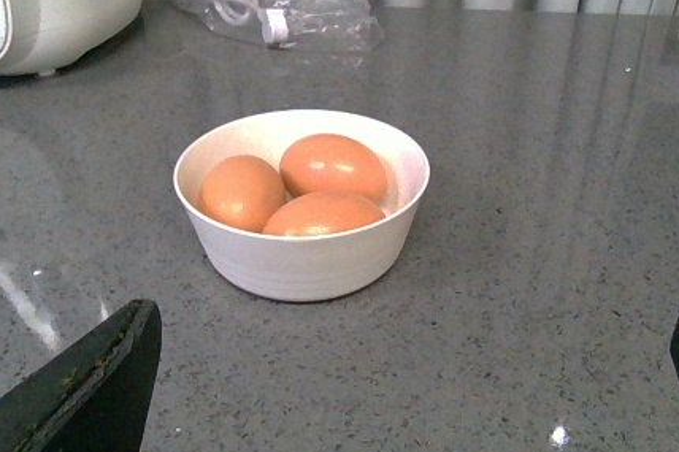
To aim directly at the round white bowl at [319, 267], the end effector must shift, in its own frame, down.
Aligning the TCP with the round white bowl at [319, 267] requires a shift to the left.
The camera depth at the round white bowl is 262 mm.
